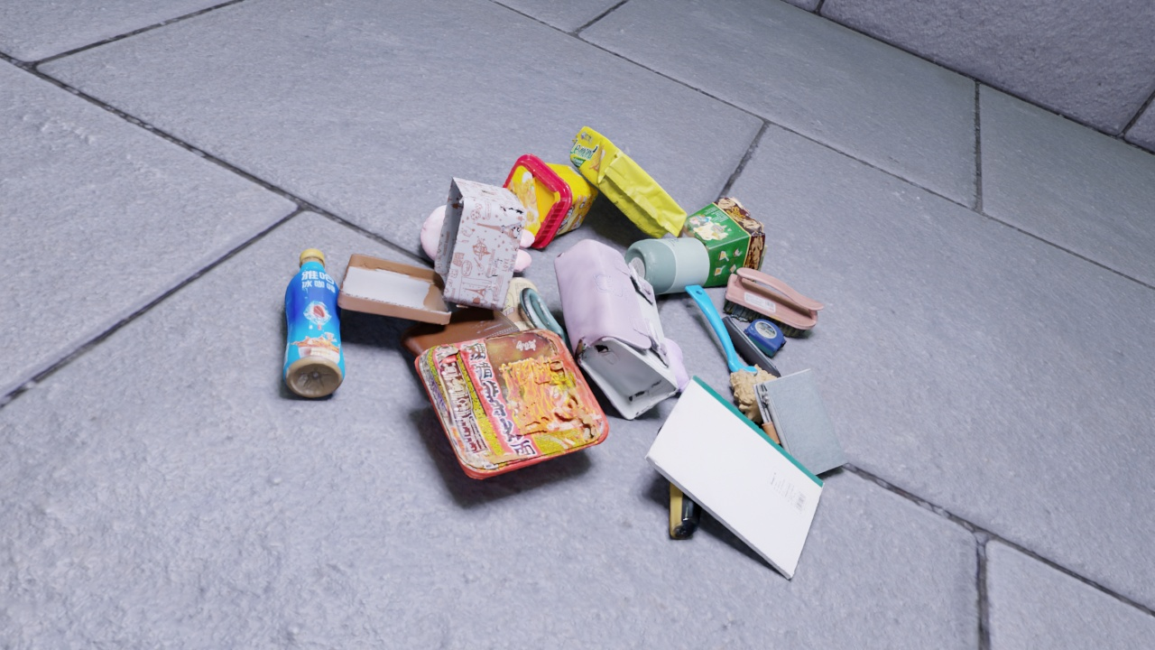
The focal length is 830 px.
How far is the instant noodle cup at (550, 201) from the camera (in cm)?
126.7
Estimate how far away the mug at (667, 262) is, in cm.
124.6
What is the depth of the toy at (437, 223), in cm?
117.5
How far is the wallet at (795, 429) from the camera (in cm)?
105.0
